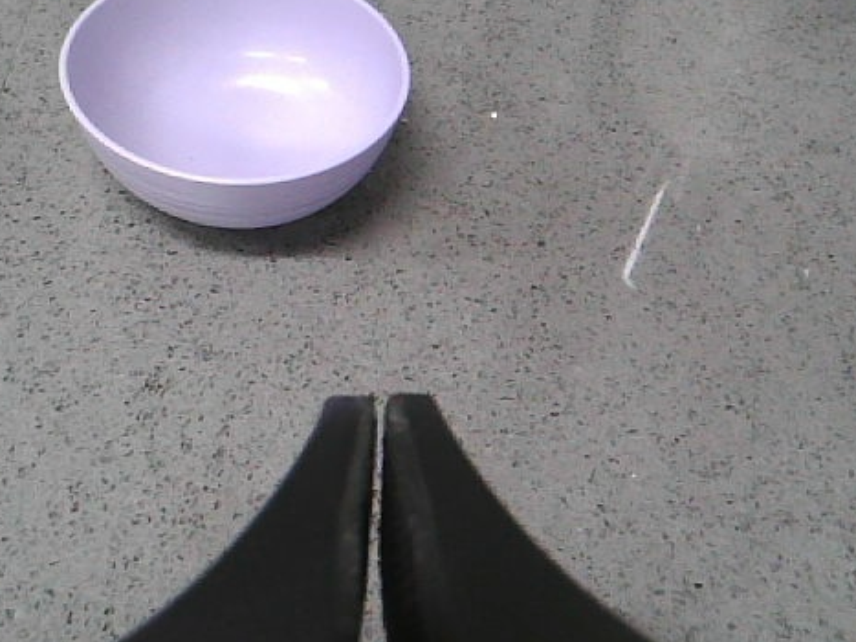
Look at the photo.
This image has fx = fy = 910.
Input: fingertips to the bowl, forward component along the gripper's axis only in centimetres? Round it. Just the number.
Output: 30
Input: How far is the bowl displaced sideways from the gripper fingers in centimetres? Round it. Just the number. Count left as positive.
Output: 6
